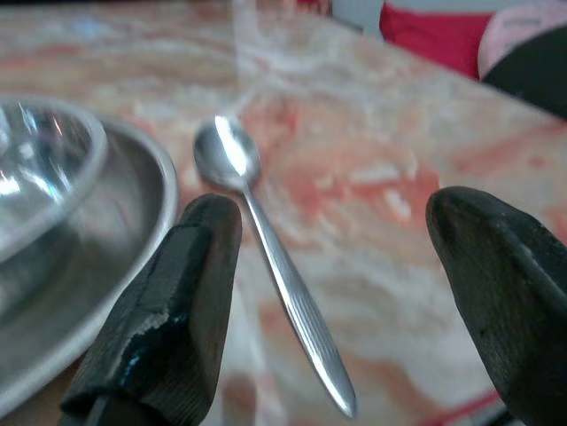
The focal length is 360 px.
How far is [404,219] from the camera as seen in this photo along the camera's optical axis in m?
0.20

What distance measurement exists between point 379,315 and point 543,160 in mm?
190

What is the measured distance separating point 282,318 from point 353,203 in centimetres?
8.7

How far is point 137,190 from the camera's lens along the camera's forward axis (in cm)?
17.9

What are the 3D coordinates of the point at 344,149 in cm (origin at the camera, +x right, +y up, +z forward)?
(4.3, 4.4, 25.7)

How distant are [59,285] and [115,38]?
1.464 ft

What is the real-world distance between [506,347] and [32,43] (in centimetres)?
59.2

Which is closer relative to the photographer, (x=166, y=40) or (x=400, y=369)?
(x=400, y=369)

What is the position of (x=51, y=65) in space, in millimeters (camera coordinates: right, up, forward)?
(-254, 160, 394)

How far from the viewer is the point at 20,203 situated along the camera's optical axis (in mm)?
183

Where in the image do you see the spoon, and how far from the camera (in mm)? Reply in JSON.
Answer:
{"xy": [280, 264], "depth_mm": 169}

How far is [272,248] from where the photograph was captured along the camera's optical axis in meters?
0.18

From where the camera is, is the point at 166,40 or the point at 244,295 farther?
the point at 166,40

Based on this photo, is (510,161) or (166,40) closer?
(510,161)

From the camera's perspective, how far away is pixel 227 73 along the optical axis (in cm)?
37.9

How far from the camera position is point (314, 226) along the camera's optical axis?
7.49 inches

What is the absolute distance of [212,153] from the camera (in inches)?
8.31

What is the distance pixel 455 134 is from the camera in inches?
10.96
